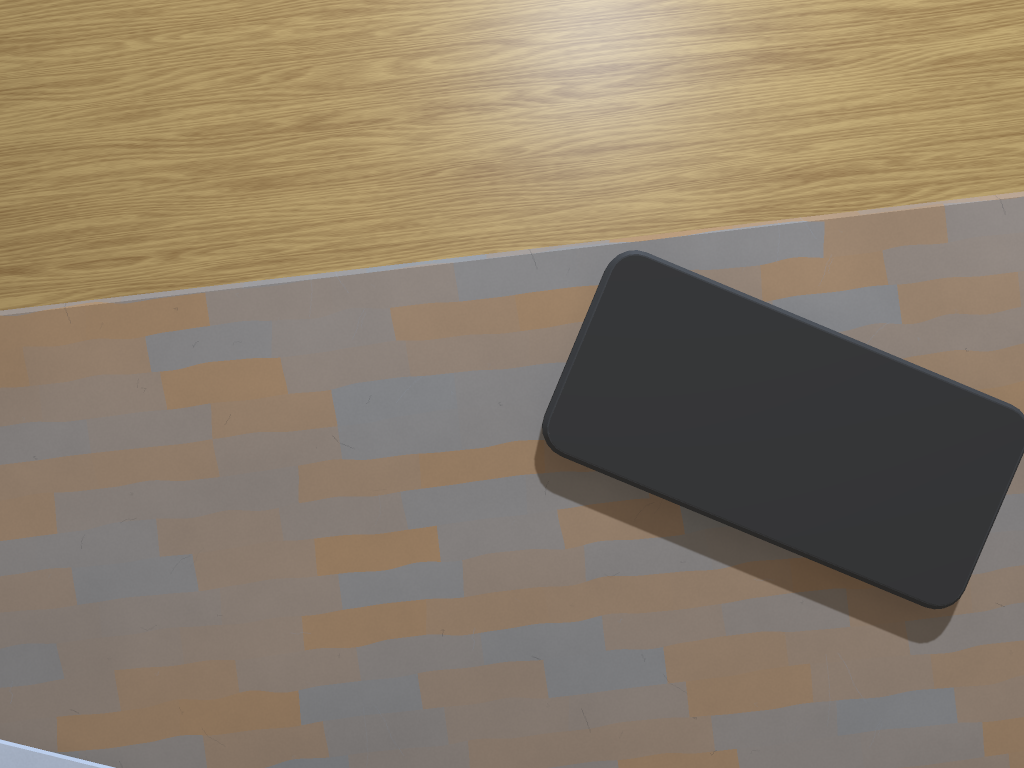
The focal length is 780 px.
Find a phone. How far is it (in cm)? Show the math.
Location: (785, 429)
Edges: (575, 342), (995, 517)
Size in pixels = √((995 - 575)² + (517 - 342)²) = 455 px
Physical size ≈ 15.3 cm
Depth = focal length · physical size / size in pixels = 780 · 15.3 / 455 = 26.2 cm
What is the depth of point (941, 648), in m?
0.271
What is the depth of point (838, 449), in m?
0.261
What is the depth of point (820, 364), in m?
0.261
